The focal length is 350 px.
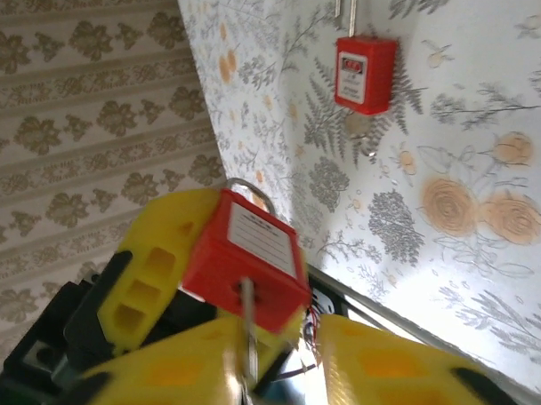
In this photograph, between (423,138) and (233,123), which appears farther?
(233,123)

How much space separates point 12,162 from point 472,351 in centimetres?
71.5

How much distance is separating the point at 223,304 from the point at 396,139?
0.599 feet

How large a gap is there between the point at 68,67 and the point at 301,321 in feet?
2.202

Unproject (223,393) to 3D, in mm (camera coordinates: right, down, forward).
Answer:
(-9, 38, 69)

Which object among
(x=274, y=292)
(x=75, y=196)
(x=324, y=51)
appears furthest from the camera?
(x=75, y=196)

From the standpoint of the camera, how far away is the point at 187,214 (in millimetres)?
123

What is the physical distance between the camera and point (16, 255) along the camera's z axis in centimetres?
62.5

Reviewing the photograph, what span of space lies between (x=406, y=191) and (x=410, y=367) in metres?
0.196

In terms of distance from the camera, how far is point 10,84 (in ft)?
1.929

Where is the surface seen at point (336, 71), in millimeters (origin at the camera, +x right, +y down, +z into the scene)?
(47, -93, 243)

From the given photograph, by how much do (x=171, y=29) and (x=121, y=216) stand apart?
0.379 m

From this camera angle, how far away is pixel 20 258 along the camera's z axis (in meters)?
0.628

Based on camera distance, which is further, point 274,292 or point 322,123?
point 322,123

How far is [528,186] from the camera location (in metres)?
0.170

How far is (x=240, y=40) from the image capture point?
419mm

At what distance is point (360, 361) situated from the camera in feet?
0.221

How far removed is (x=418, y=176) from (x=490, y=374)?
14.4cm

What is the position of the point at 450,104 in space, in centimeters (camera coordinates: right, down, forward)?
(10.3, -5.6, 19.5)

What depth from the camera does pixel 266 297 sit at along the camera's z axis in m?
0.112

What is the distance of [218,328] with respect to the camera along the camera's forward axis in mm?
82

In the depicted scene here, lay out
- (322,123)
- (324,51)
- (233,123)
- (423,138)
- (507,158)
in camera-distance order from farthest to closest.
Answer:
1. (233,123)
2. (322,123)
3. (324,51)
4. (423,138)
5. (507,158)
